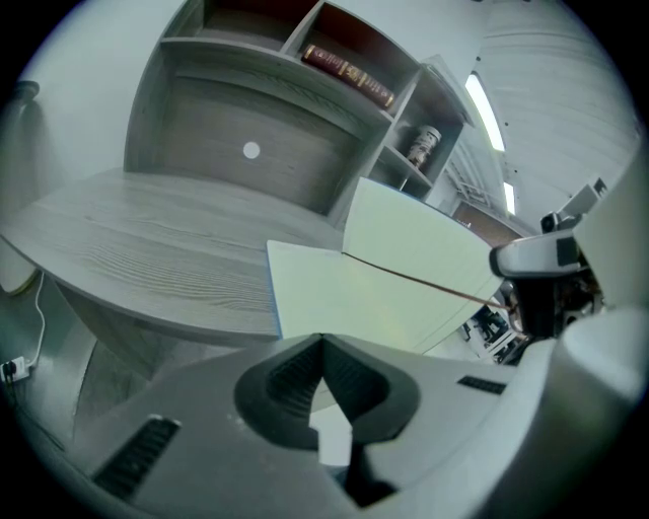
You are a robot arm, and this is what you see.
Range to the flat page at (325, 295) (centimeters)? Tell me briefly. Roughly 18.1 centimetres from the viewpoint.
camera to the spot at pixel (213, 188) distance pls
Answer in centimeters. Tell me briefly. About 30.5 centimetres from the camera.
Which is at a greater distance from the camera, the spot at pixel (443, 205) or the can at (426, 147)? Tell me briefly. The spot at pixel (443, 205), I'd say.
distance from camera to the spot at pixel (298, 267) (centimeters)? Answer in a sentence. I'd say 20.6 centimetres.
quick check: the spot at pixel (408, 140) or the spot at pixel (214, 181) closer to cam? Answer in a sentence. The spot at pixel (214, 181) is the nearer one.
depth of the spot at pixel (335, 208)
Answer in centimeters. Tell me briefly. Looks like 47.1 centimetres.
